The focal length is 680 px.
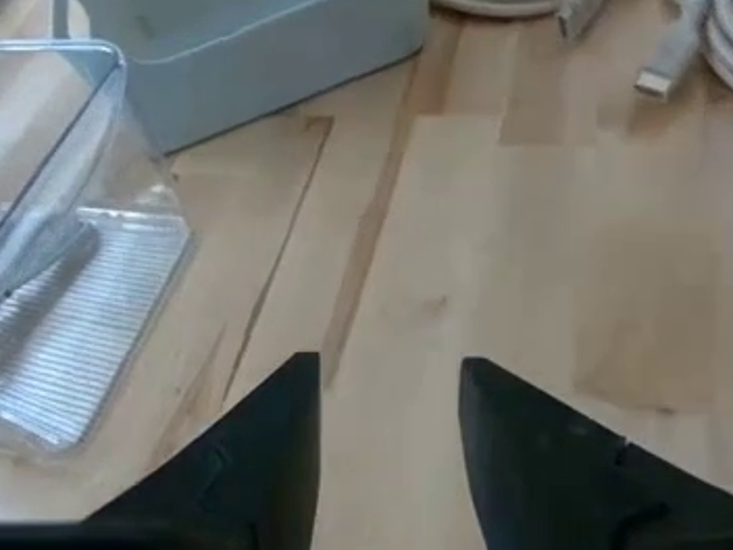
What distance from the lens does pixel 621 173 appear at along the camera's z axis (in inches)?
11.69

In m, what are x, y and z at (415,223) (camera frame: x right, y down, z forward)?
(0.022, -0.023, 0.308)

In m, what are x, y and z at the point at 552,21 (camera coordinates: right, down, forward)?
(0.100, -0.136, 0.365)

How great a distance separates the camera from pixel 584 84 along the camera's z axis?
0.333m

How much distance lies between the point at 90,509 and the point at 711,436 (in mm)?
229

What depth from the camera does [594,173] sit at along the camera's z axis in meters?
0.300

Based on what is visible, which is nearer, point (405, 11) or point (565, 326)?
point (565, 326)

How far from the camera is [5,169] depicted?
408 mm

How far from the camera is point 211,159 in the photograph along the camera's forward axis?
0.366 meters

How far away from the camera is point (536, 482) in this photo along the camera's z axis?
0.077 meters

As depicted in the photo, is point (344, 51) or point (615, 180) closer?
point (615, 180)

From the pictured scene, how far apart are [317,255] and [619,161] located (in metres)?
0.140

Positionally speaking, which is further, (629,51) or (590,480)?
(629,51)

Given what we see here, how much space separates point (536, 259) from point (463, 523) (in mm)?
111

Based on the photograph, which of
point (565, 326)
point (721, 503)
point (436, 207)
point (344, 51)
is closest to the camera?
point (721, 503)

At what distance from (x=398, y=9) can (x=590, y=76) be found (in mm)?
102

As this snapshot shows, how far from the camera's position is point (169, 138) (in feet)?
1.198

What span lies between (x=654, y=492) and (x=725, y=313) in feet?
0.695

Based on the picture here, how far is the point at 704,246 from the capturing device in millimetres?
268

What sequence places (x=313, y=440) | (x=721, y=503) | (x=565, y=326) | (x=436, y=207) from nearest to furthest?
1. (x=721, y=503)
2. (x=313, y=440)
3. (x=565, y=326)
4. (x=436, y=207)

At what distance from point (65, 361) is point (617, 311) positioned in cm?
24.2

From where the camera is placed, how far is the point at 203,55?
0.330 metres

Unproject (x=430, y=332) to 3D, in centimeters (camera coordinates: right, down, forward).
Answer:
(2.5, 2.3, 27.5)
